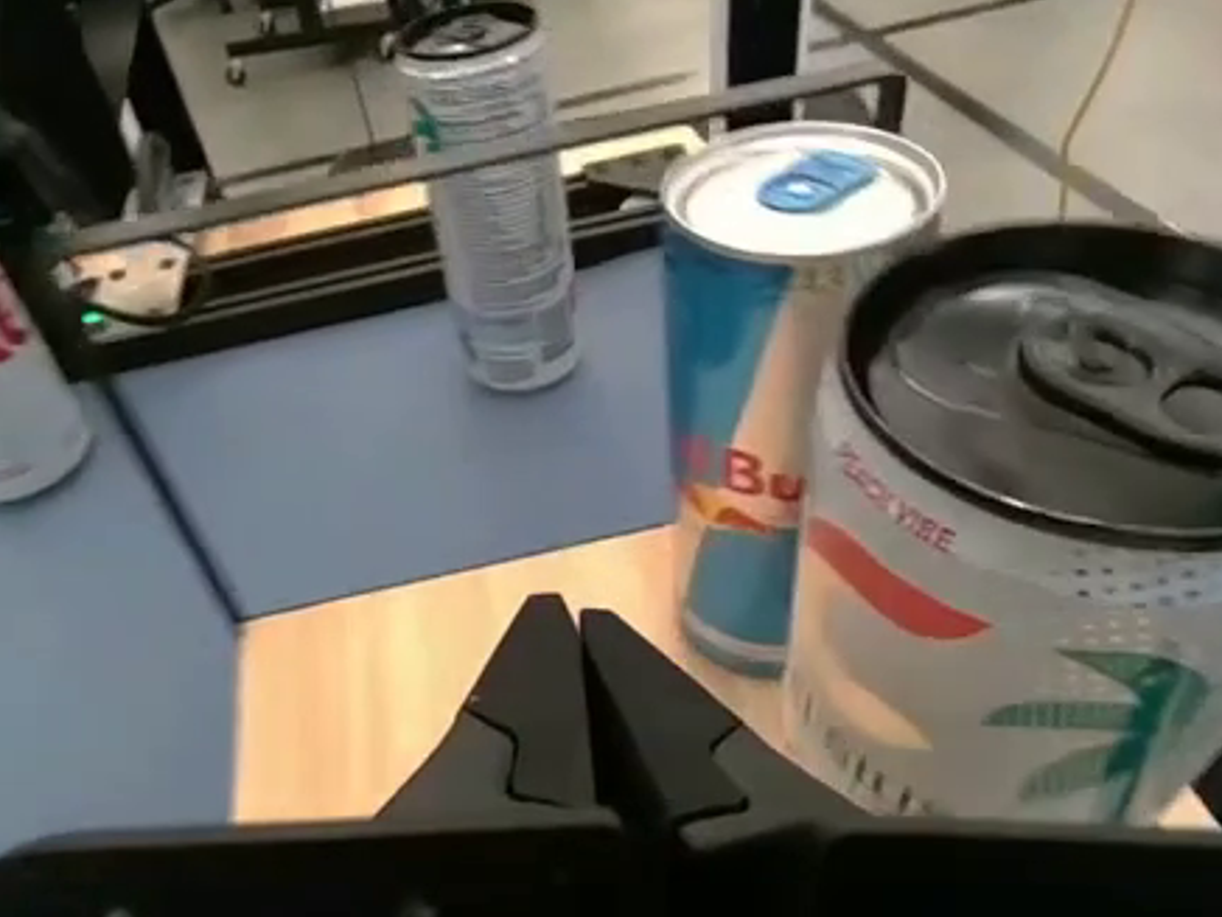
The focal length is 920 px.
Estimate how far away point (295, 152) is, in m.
2.54
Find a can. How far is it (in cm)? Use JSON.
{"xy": [800, 200], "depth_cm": 17.1}
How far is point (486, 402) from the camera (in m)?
0.43
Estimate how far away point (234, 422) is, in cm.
45.4
